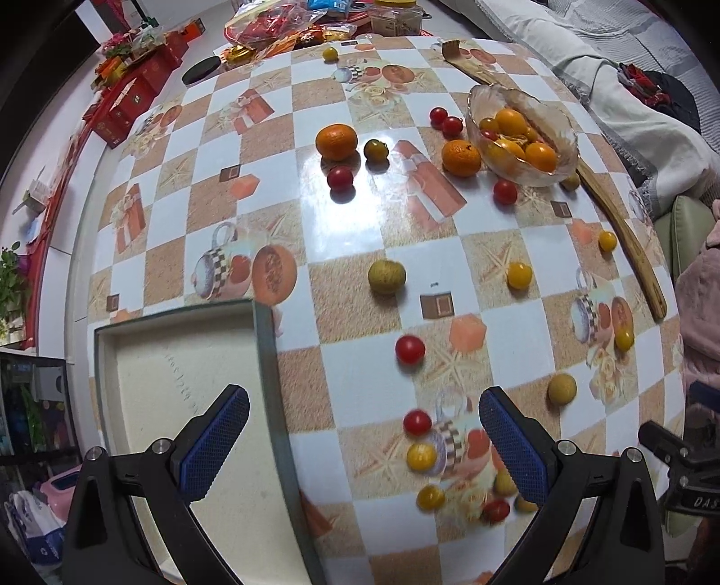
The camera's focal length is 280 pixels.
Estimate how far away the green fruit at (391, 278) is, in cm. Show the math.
Real size ≈ 2.7 cm
Edge pixels: (368, 272), (405, 282)
Size in the image = √((405 − 368)² + (282 − 272)²) = 38 px
Distance = focal length × real size ÷ size in the image = 280 × 2.7 ÷ 38 = 19.9 cm
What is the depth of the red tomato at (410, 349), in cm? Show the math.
Real size ≈ 2.1 cm
Edge pixels: (410, 335), (410, 365)
Size in the image = 365 − 335 = 30 px
Distance = focal length × real size ÷ size in the image = 280 × 2.1 ÷ 30 = 19.6 cm
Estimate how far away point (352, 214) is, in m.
0.227
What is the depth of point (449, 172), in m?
0.229
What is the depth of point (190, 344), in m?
0.211
